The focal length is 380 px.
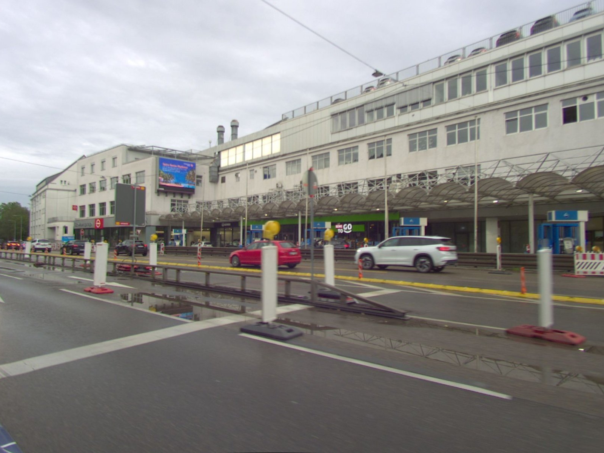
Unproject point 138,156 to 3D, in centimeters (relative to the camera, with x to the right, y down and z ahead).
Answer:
(-2737, -1131, 6123)

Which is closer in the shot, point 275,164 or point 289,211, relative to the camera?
point 289,211

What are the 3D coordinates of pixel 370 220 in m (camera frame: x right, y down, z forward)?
(6.87, -0.61, 38.97)

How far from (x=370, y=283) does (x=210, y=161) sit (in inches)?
2097

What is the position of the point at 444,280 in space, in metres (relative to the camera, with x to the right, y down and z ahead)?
(5.14, 1.90, 14.11)

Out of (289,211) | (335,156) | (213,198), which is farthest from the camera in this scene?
(213,198)

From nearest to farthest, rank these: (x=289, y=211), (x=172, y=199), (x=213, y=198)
(x=289, y=211)
(x=172, y=199)
(x=213, y=198)

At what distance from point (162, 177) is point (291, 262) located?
137 ft

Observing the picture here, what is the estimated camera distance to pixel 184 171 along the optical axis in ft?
183

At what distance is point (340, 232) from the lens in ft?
136

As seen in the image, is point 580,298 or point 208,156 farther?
point 208,156

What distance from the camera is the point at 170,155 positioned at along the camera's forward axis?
61734mm

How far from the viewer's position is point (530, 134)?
29670mm

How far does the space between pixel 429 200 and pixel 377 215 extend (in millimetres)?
9714

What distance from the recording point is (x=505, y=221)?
35802mm

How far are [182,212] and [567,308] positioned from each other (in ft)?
176

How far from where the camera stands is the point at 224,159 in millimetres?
59534

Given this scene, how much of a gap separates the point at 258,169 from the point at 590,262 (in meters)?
41.9

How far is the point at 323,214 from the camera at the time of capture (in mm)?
40704

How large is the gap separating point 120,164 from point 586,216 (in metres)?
59.2

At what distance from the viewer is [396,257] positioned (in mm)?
17740

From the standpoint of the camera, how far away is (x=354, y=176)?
41.2m

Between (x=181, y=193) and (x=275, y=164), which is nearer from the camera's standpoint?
(x=275, y=164)
